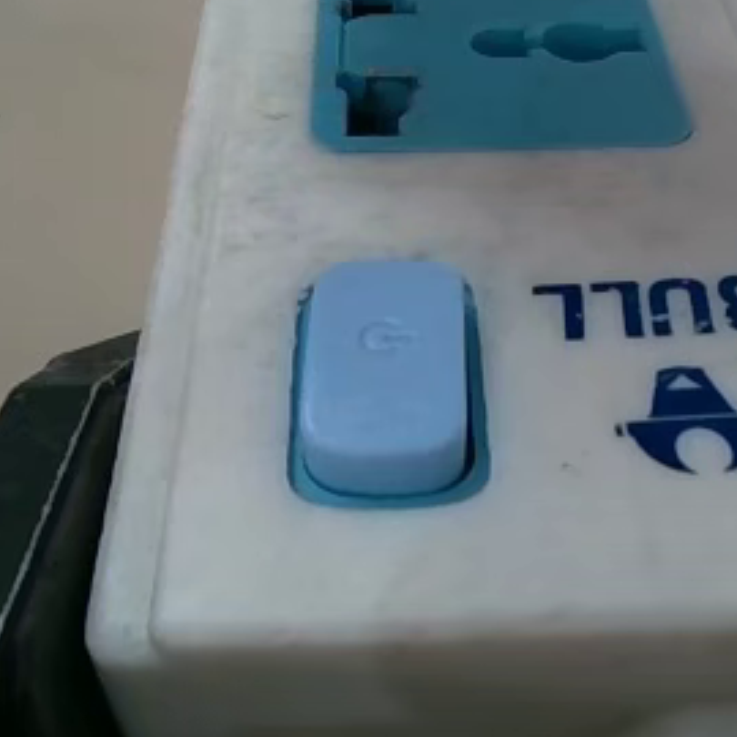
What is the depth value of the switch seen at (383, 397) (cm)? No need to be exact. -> 7 centimeters
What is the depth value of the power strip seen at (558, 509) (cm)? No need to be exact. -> 6 centimeters
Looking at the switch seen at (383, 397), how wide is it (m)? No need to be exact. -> 0.01 meters
